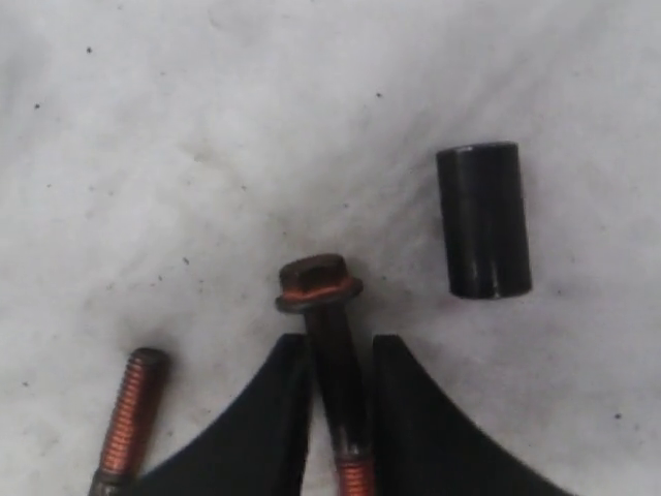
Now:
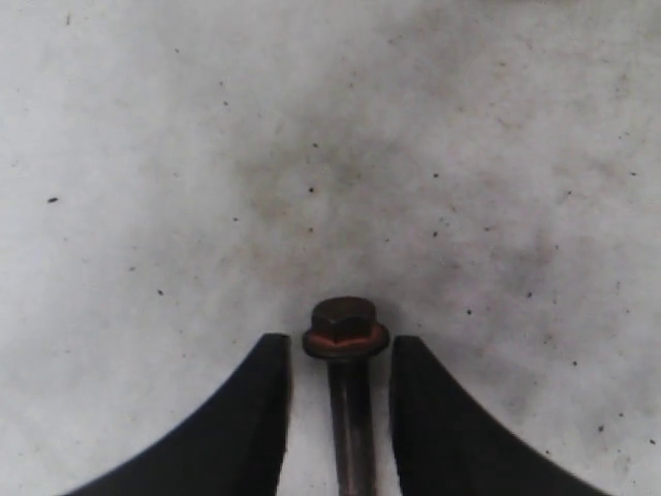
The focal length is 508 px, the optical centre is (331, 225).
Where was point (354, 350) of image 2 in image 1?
moved
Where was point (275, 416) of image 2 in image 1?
on the gripper
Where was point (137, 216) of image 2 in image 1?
out of view
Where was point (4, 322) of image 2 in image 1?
out of view
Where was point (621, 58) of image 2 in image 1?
out of view
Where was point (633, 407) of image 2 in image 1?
out of view
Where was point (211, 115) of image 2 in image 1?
out of view
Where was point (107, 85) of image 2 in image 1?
out of view
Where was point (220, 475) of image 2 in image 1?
on the gripper
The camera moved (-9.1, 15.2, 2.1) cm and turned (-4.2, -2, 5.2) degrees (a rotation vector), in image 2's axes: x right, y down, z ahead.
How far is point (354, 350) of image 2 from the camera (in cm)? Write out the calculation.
Match in image 1: it moved, so can't triangulate
Depth by eye ≈ 11.3 cm
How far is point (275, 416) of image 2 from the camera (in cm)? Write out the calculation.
Match in image 1: it moves with the camera, so can't triangulate
Depth by eye ≈ 9.5 cm
